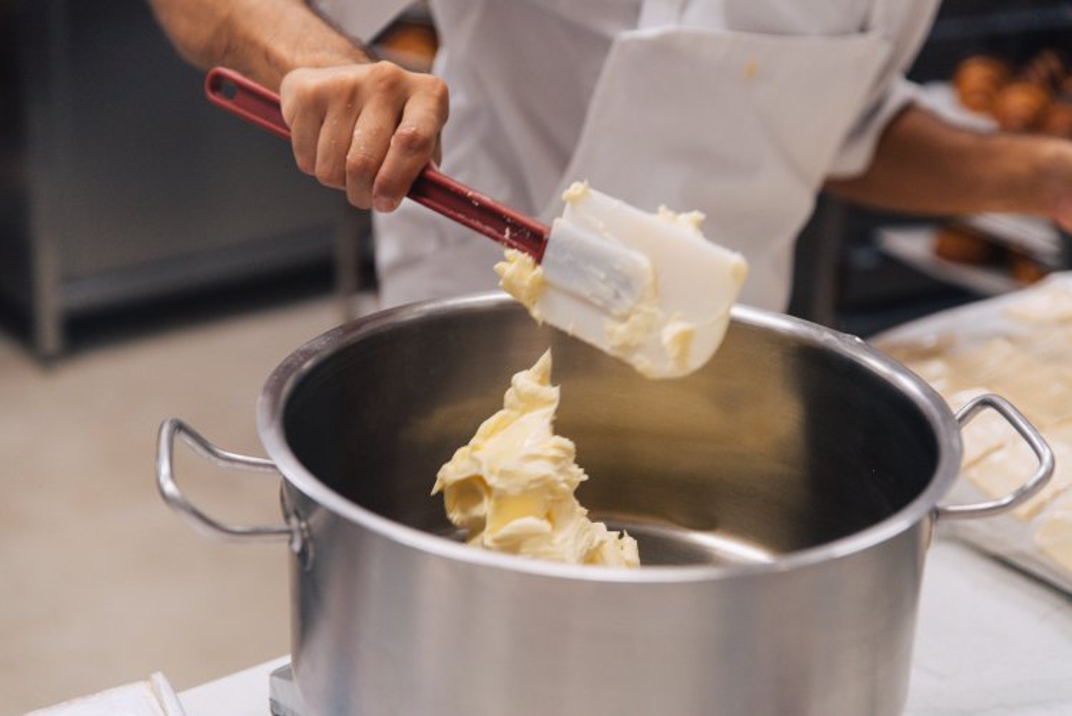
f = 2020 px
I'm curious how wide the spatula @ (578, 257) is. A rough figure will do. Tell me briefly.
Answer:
3 in
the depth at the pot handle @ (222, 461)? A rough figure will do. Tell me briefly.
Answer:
The pot handle @ (222, 461) sits about 44 in away.
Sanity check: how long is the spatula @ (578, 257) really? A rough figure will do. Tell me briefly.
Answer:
I'd guess 13 in.
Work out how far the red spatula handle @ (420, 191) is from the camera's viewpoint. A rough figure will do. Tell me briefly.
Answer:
Looks like 50 in.
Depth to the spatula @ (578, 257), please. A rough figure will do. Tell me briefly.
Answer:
The spatula @ (578, 257) sits about 47 in away.
